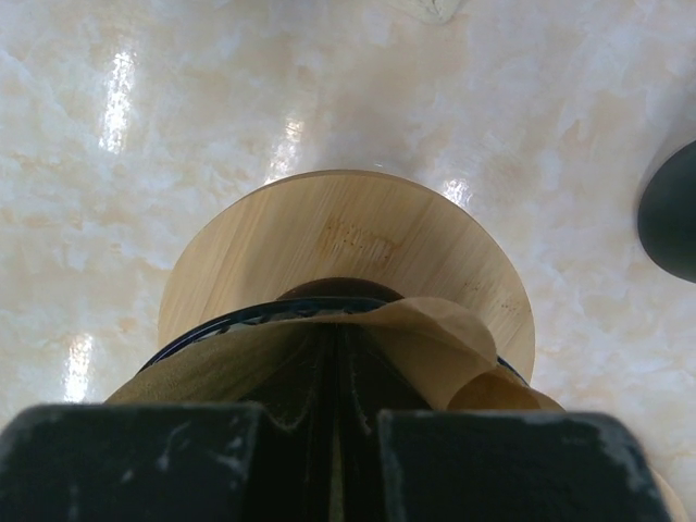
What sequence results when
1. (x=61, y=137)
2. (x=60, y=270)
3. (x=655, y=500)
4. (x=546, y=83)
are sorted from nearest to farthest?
(x=655, y=500) → (x=546, y=83) → (x=61, y=137) → (x=60, y=270)

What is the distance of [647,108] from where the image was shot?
0.776 feet

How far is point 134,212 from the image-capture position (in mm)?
272

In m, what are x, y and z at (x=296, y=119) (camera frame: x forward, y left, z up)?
(0.247, 0.030, 0.085)

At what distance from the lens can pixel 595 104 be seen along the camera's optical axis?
23.7cm

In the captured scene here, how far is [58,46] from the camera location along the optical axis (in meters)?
0.239

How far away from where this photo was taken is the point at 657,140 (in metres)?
0.242

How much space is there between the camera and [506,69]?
0.233 meters

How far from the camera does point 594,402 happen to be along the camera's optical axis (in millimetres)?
306

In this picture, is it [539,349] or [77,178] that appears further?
[539,349]

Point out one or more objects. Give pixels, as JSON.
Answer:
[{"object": "coffee filter", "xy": [424, 337]}, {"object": "dripper", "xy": [239, 364]}]

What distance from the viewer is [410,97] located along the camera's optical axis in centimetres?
24.0

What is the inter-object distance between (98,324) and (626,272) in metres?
0.361

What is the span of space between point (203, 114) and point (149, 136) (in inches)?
1.46

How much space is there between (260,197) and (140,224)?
0.541ft

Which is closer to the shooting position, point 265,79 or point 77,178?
point 265,79

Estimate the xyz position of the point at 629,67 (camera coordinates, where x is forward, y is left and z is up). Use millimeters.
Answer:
(230, -153, 107)

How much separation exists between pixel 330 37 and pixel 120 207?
0.546 ft
